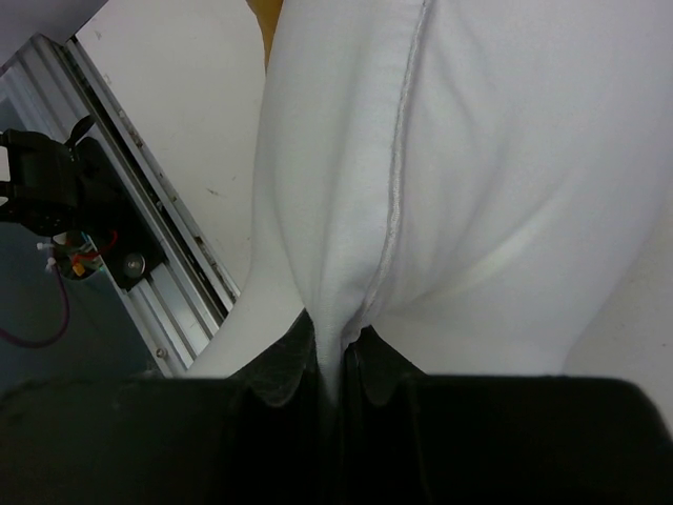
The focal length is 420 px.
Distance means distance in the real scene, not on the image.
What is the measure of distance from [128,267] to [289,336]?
1.423ft

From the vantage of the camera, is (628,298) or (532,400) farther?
(628,298)

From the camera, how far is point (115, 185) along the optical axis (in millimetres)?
488

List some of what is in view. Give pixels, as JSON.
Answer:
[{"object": "pillow", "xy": [473, 158]}]

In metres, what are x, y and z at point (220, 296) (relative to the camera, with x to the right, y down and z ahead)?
(-0.125, 0.046, 0.458)

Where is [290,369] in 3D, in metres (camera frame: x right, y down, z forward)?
(-0.009, 0.023, 0.084)

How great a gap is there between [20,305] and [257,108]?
384mm

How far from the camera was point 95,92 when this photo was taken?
539 mm

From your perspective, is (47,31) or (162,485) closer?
(162,485)

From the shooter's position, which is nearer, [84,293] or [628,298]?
[628,298]

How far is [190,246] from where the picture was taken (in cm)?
47.5

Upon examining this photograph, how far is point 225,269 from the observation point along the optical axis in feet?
1.497

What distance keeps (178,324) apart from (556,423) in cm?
47.9

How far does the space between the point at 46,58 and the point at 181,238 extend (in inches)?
12.75

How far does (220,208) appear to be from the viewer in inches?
18.20

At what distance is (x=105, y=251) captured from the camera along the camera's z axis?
1.591ft

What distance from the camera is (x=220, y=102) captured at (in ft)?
1.541

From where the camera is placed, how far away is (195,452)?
3.2 cm
